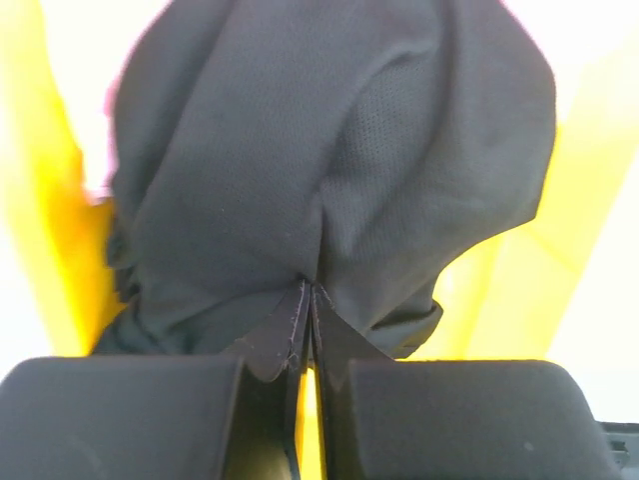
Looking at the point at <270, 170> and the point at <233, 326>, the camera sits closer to the point at <270, 170>.
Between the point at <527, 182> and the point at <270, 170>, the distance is 0.11 m.
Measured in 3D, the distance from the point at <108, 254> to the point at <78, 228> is 0.02 m.
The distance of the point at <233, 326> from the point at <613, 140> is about 0.17 m.
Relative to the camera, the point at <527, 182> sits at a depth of 0.16 m.
